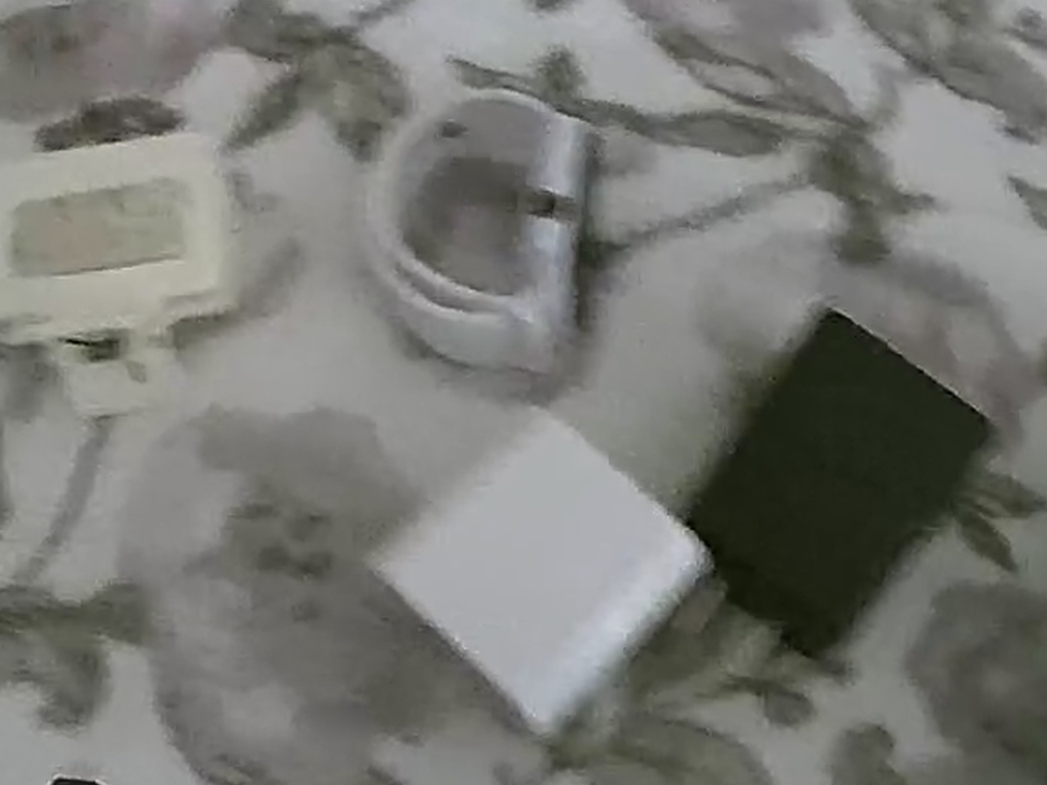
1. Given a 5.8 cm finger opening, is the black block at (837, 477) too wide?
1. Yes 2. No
2. No
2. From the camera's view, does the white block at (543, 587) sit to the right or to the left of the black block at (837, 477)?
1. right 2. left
2. left
